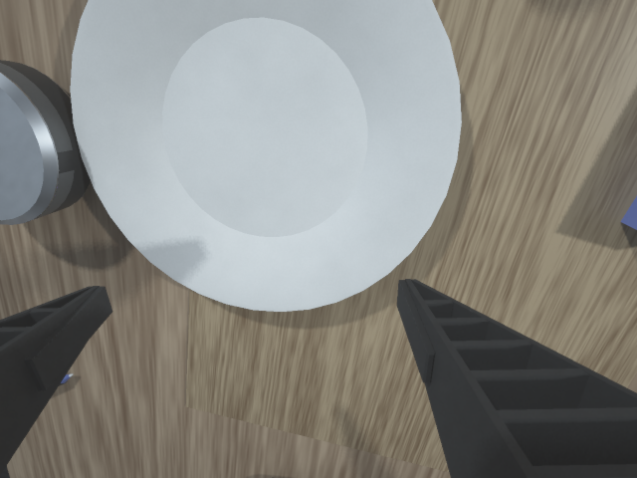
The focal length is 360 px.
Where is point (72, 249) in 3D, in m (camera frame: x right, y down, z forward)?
(-0.163, 0.007, 0.241)

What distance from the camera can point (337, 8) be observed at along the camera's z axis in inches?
6.33

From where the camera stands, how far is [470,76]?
17.1 cm

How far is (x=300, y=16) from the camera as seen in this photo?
0.550ft

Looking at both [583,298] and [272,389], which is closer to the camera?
[583,298]

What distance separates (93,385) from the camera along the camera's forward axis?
0.937 feet

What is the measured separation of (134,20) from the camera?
17.2 centimetres

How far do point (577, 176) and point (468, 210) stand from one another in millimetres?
53

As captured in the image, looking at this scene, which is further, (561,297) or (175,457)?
(175,457)

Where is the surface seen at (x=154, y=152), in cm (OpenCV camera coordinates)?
(-9.0, -4.7, 20.1)

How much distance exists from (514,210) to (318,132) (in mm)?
110

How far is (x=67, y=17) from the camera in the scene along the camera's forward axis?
18.9 cm

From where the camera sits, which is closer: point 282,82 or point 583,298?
point 282,82

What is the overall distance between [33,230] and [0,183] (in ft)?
0.196

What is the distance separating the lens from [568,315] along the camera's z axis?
207mm

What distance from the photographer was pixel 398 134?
176 millimetres

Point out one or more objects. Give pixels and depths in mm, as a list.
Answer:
- can [36,146]: 179 mm
- plate [268,138]: 191 mm

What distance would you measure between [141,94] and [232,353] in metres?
0.169
